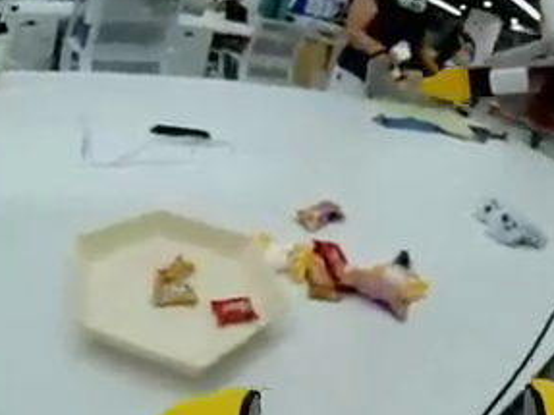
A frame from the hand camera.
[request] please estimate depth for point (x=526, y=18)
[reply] 427.9 centimeters.
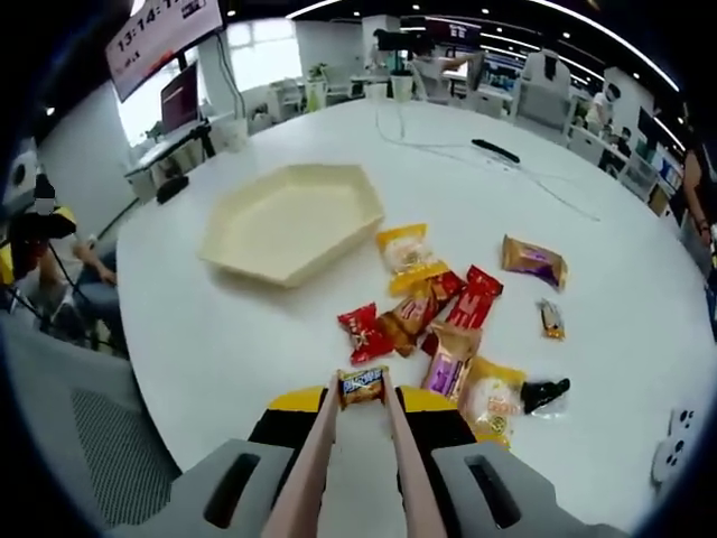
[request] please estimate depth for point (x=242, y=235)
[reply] 25.8 centimeters.
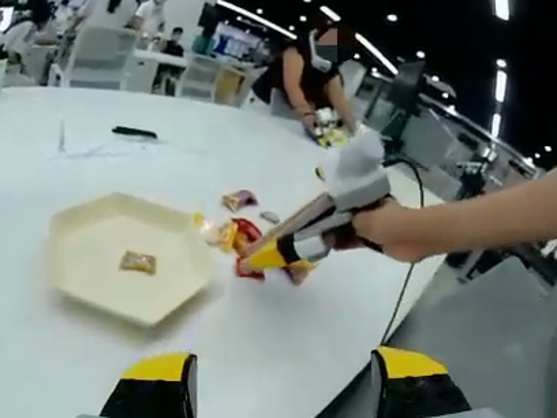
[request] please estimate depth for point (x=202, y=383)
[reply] 22.7 centimeters.
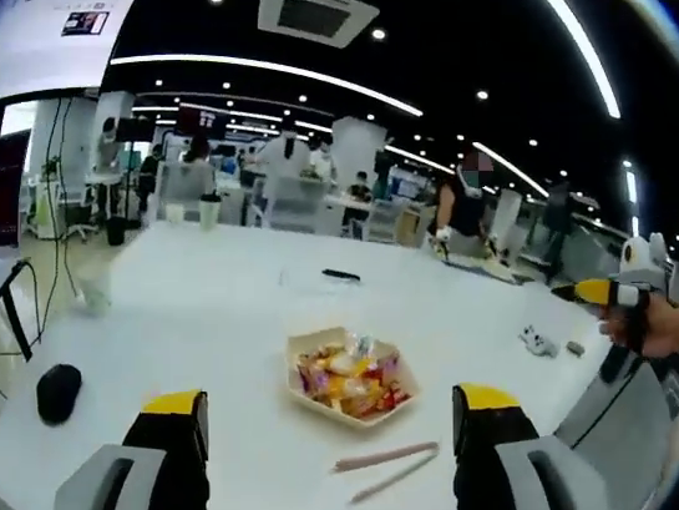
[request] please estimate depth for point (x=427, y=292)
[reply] 84.9 centimeters.
